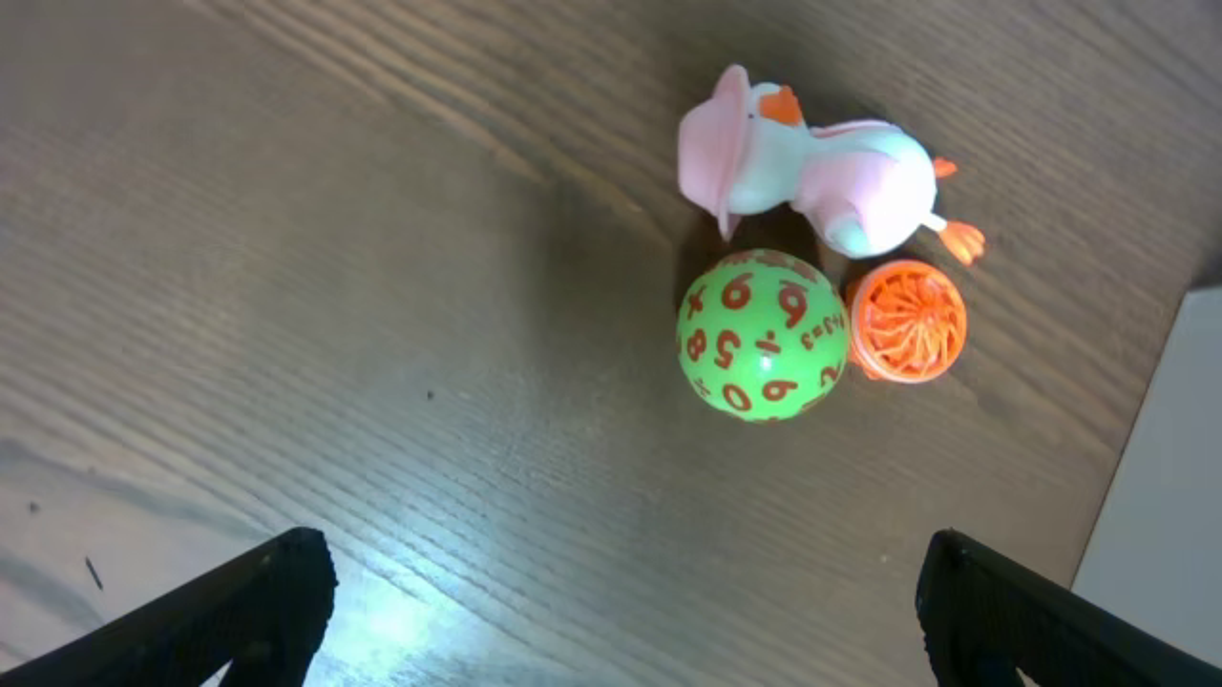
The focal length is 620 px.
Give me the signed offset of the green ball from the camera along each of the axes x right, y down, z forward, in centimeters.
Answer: [5.0, -1.1, 21.3]
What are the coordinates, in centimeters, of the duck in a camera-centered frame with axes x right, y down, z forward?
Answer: [9.1, -6.7, 23.8]
